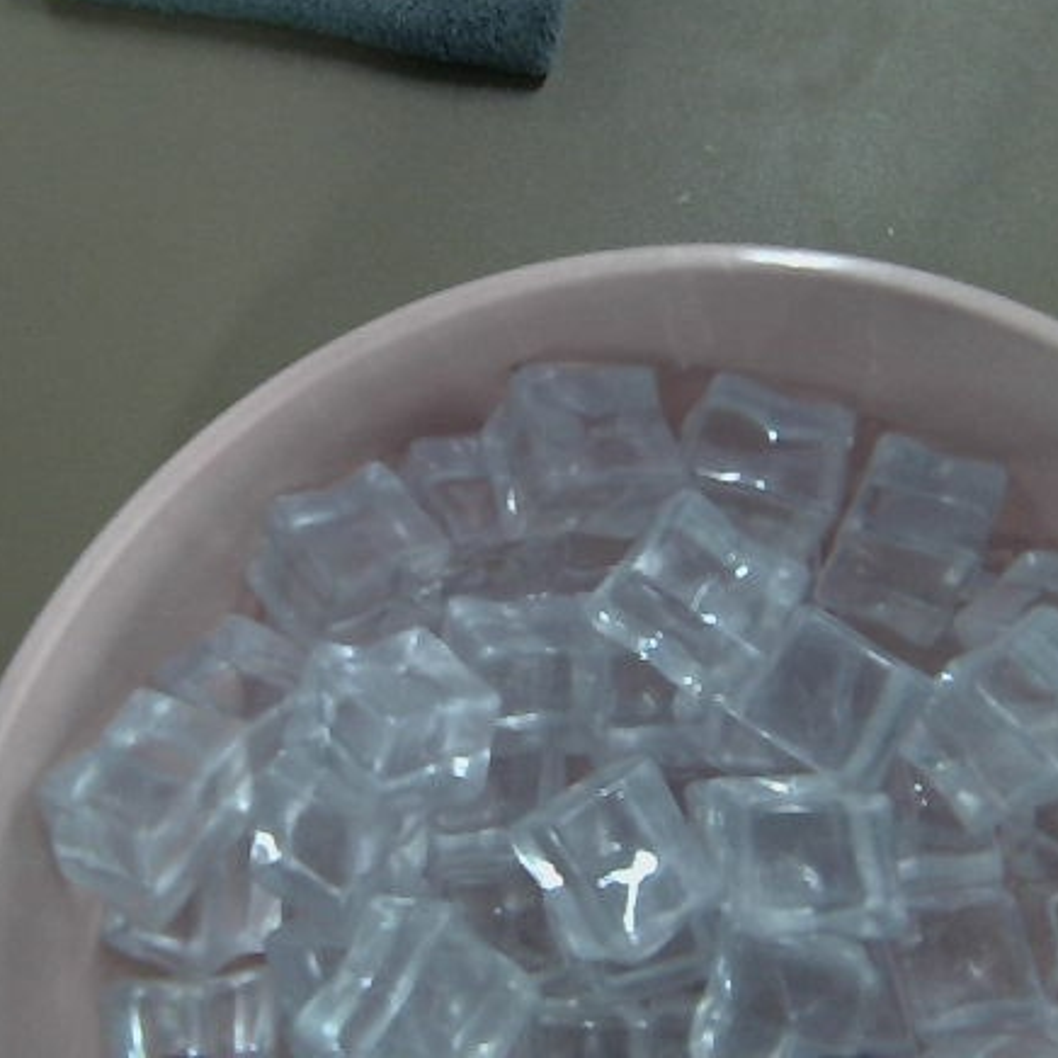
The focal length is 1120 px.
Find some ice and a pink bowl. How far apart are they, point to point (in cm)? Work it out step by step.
Ice: at (903, 561), depth ≈ 17.2 cm
Pink bowl: at (925, 353), depth ≈ 15.5 cm
Offset across the image ≈ 3.1 cm
Depth offset = 17.2 - 15.5 = 1.7 cm
Distance = sqrt(offset across the image^2 + depth offset^2) = sqrt(3.1^2 + 1.7^2) = 3.5 cm
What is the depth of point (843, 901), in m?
0.17
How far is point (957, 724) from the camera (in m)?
0.17
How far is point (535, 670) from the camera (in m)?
0.17
